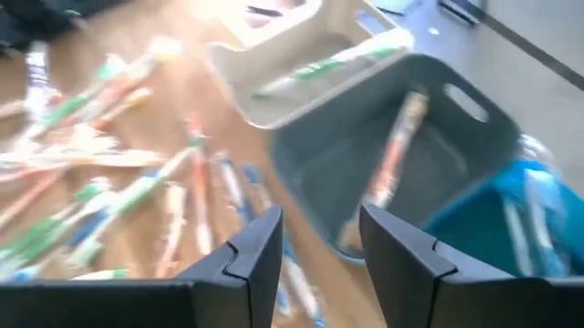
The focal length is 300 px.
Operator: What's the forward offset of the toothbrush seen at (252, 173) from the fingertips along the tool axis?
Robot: Roughly 8.5 in ahead of the tips.
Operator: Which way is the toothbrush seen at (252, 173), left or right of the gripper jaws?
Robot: Left!
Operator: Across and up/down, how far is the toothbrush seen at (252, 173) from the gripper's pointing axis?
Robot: The gripper should go 2.5 in to the left and 2.9 in down.
